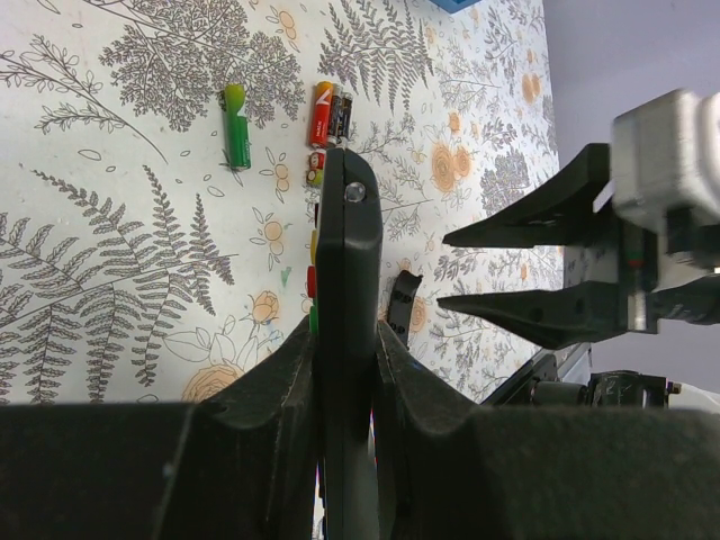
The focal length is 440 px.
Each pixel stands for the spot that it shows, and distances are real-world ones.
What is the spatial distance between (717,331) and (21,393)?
0.817 metres

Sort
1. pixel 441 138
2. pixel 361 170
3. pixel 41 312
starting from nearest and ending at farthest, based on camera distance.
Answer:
pixel 361 170 < pixel 41 312 < pixel 441 138

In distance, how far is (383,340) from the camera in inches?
4.59

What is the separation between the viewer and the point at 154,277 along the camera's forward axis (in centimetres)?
20.1

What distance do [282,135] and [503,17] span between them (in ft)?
1.393

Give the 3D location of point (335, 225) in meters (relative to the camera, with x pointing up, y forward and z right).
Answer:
(0.009, 0.084, -0.003)

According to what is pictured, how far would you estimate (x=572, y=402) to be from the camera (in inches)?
19.41

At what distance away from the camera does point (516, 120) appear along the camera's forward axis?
55.5 centimetres

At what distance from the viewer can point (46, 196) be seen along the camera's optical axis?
6.71 inches

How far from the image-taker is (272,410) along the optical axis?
7.3cm

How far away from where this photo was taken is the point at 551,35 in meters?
0.699

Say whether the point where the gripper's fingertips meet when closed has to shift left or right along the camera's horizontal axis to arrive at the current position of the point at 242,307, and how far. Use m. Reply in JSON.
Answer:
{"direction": "left", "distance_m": 0.057}

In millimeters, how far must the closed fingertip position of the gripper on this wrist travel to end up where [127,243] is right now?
111

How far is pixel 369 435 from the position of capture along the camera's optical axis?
0.352 ft

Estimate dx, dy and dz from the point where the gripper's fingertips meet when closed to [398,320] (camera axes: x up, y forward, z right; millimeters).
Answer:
(-17, 186, 37)

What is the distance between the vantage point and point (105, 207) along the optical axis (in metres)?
0.186

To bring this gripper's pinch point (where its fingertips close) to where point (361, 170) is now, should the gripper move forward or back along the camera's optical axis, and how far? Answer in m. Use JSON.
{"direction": "back", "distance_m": 0.046}

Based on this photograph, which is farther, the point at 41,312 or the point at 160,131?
the point at 160,131

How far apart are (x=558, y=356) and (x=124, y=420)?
681mm

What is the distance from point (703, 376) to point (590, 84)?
47.8 centimetres

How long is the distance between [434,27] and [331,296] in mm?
405

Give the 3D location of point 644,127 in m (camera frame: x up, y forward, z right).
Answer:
(0.051, 0.152, 0.102)

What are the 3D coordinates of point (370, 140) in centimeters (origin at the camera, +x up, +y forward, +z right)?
(9.9, 32.6, 1.4)

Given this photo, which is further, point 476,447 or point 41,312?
point 41,312

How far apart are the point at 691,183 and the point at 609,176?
0.236 feet

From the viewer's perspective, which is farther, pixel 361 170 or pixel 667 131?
pixel 667 131

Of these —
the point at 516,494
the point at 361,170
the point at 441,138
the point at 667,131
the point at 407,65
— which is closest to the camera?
the point at 516,494
